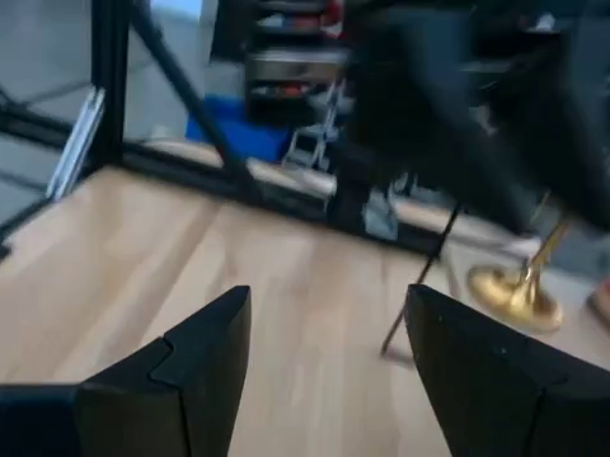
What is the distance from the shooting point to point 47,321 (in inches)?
13.95

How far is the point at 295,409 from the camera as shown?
13.88 inches

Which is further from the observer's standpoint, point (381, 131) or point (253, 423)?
point (253, 423)

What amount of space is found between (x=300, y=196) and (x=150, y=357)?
0.61 m

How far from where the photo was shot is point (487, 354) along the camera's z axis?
0.07m

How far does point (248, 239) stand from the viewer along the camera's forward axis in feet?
1.83

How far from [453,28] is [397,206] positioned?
0.64 m

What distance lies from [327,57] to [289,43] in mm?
15

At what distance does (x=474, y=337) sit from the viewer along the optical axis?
75 mm

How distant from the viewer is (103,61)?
54.5 centimetres

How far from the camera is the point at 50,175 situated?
56.3 centimetres

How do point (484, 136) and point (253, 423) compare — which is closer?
point (484, 136)

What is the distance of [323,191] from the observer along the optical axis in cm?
70.3

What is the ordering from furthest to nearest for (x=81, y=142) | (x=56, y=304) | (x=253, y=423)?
(x=81, y=142) → (x=56, y=304) → (x=253, y=423)

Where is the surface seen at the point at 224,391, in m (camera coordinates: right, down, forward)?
(-0.016, 0.032, 0.079)

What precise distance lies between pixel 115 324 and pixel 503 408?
37.8 centimetres

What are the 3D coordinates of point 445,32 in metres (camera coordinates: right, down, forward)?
(0.047, -0.066, 0.140)

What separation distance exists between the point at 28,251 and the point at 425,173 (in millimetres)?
435

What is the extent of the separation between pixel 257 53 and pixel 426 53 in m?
0.06

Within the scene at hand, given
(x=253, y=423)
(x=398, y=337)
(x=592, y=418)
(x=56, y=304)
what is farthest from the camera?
(x=398, y=337)

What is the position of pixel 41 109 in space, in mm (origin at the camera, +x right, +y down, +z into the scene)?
(-450, -202, 670)

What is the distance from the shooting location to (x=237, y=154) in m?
0.60

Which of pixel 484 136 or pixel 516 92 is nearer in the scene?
pixel 484 136
